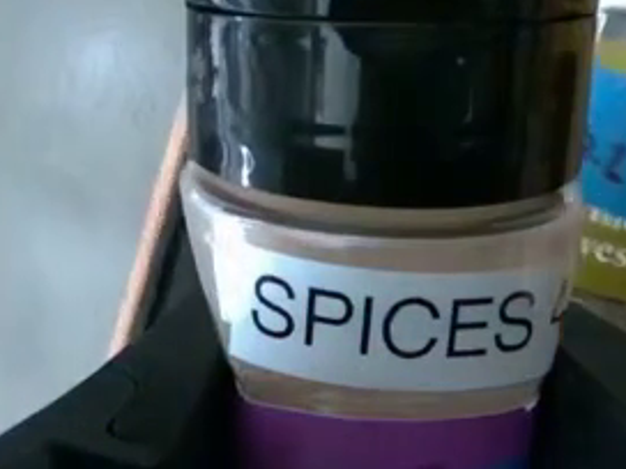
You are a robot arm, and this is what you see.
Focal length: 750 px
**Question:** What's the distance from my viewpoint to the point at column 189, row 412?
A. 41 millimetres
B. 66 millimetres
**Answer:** B.

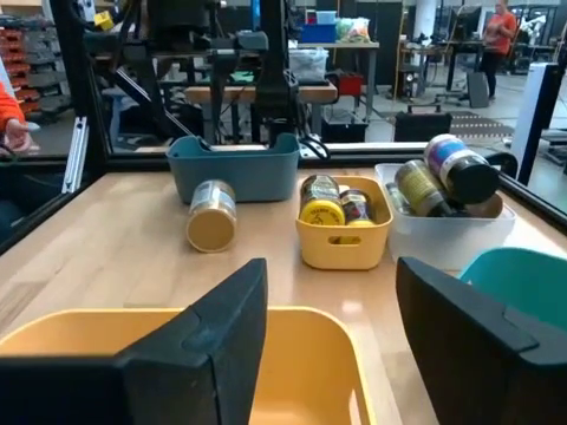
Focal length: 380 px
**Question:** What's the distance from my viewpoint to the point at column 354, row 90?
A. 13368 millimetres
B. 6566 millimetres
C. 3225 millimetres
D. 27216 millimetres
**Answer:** C.

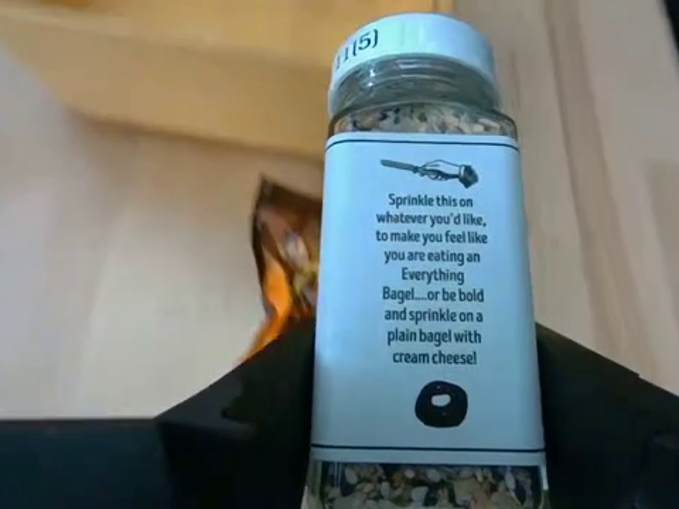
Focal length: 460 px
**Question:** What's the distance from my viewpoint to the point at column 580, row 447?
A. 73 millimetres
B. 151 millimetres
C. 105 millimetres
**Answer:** A.

